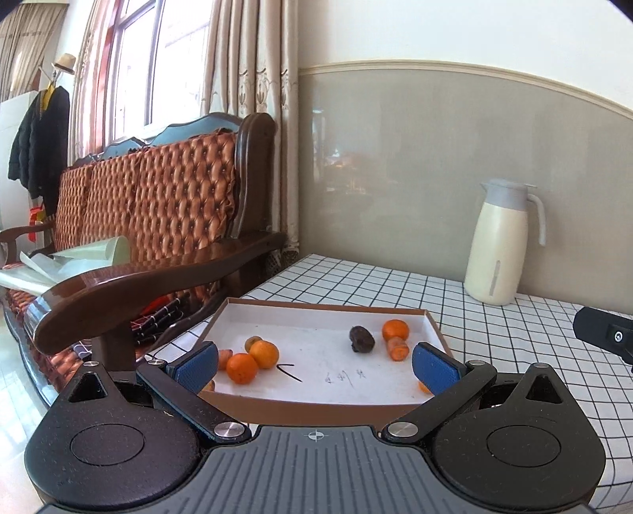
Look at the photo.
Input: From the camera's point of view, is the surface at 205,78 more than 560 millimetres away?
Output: yes
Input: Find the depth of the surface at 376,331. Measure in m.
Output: approximately 0.463 metres
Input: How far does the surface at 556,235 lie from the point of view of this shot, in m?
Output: approximately 0.559 metres
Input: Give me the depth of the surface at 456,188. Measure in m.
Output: approximately 0.650 metres
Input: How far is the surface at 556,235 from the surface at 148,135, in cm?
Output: approximately 159.1 centimetres
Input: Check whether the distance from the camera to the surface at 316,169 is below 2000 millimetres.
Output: yes
